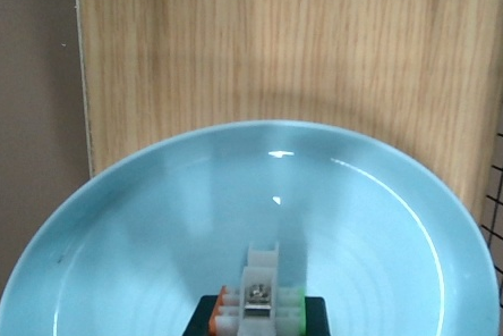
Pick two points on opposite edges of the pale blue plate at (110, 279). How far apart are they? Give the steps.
Physical size ≈ 16.0 cm
Edges: (19, 260), (489, 255)
Apparent size = √((489 - 19)² + (260 - 255)²) = 470 px
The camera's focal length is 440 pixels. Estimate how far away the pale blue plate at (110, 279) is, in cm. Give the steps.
Depth = focal length × physical size / apparent size = 440 × 16.0 / 470 = 15.0 cm
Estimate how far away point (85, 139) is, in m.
0.300
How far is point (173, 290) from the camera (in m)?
0.163
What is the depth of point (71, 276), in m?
0.151
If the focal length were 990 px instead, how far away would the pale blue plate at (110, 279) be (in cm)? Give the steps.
Depth = focal length × physical size / apparent size = 990 × 16.0 / 470 = 33.7 cm
